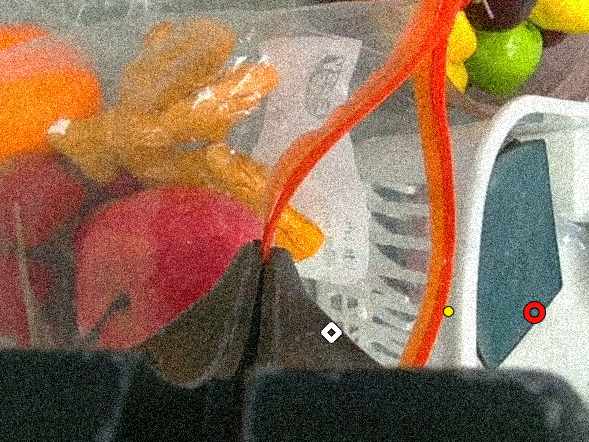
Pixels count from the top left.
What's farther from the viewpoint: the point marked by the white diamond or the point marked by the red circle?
point marked by the red circle
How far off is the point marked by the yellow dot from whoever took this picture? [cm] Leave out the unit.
33.6
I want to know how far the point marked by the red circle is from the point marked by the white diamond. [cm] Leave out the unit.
52.8
